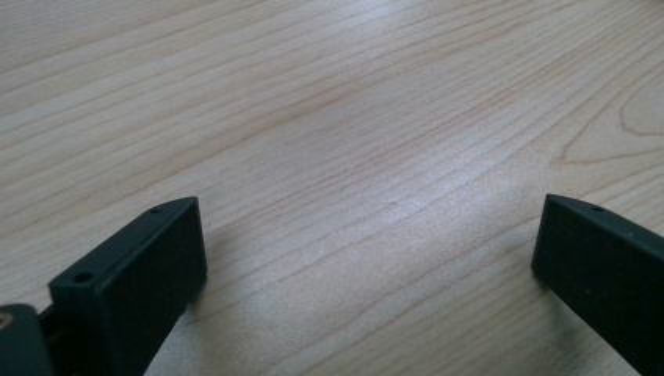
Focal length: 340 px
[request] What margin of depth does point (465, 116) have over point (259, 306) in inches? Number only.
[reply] 1.1
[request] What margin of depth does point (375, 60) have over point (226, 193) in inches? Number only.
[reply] 0.9
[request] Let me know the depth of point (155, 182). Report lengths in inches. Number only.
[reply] 4.3
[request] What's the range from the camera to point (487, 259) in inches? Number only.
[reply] 3.9
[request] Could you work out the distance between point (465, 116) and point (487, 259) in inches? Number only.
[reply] 2.0
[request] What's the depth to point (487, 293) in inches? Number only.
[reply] 3.7
